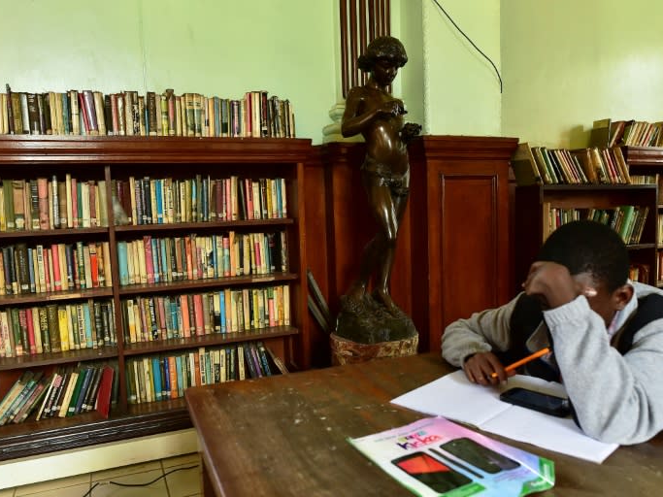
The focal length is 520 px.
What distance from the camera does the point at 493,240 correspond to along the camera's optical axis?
3.05 meters

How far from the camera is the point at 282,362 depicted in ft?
9.46

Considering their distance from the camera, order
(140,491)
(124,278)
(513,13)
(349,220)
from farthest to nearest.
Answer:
(513,13), (349,220), (124,278), (140,491)

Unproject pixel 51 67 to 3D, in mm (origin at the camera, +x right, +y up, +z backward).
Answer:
(-1368, 886, -2598)

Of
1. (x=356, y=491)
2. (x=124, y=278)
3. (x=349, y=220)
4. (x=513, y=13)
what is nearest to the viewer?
(x=356, y=491)

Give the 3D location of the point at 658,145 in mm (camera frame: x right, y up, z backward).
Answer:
(2364, 747, -3723)

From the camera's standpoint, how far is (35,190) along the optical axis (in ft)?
7.69

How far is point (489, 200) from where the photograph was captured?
3023 millimetres

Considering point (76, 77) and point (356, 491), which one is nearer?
point (356, 491)

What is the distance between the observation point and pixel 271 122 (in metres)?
2.59

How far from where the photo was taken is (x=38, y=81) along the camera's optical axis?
2580mm

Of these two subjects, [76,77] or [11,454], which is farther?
[76,77]

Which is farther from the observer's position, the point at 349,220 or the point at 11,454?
the point at 349,220

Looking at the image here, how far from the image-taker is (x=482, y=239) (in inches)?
119

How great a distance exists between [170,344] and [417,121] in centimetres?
182

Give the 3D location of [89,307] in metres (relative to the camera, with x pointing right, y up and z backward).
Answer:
(-1.12, -0.27, -2.45)

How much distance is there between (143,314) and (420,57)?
2.05m

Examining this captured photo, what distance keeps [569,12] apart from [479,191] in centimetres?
180

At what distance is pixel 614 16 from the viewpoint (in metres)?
3.89

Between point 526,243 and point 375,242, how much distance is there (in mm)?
1200

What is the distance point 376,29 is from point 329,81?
40 cm

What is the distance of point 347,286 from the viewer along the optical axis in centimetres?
304

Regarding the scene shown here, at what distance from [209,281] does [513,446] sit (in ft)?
6.42
